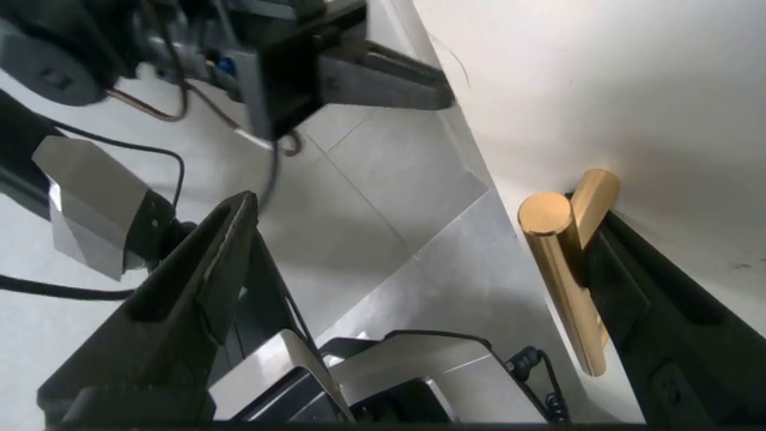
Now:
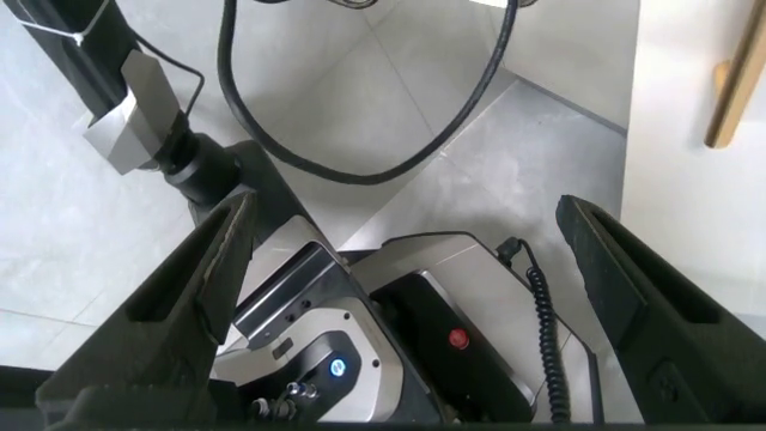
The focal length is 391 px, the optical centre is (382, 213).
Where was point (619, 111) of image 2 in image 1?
hidden
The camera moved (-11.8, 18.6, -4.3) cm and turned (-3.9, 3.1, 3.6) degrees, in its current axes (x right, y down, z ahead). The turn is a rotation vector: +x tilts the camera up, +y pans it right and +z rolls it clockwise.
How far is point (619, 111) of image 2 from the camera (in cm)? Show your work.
Same point in image 1: hidden, so can't triangulate
Depth by eye ≈ 70.4 cm
